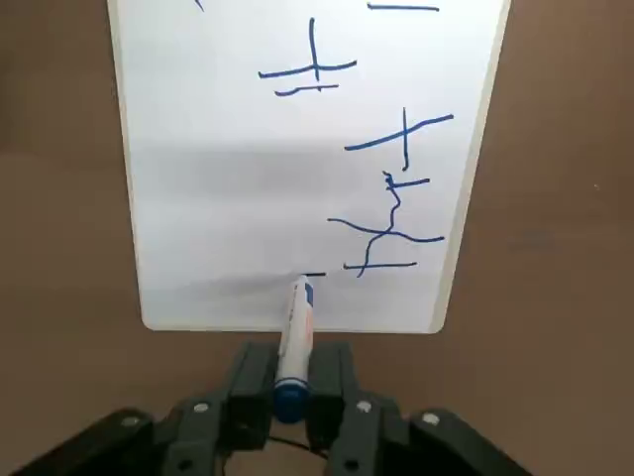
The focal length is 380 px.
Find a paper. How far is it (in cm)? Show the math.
Position in the image: (249, 170)
Edge pixels: (126, 167), (475, 167)
Size in the image = 475 - 126 = 349 px
Actual size ~ 22.1 cm
Distance from the camera = focal length * actual size / size in the image = 380 * 22.1 / 349 = 24.1 cm
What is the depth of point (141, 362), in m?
0.29
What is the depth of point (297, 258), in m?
0.26
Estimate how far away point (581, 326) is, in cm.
30.5
